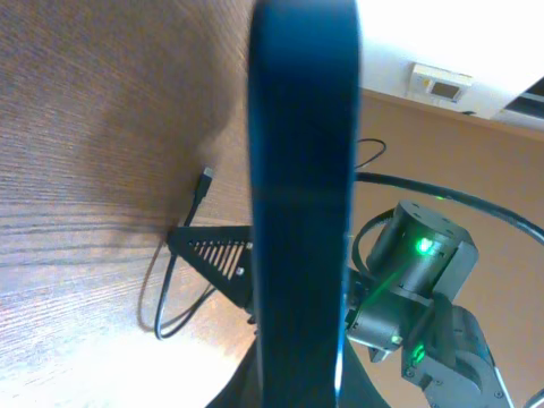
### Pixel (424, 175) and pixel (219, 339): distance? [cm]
around 66.9 cm

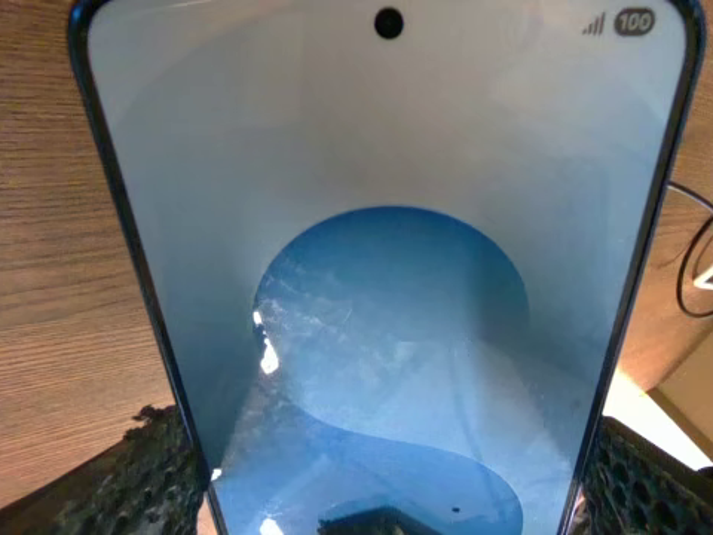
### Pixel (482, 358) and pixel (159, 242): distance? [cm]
around 5.5 cm

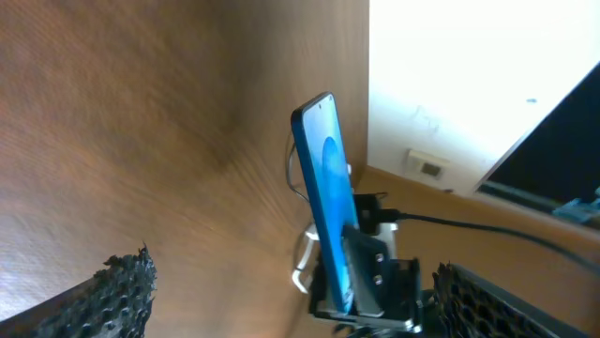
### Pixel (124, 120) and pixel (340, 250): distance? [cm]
around 18.1 cm

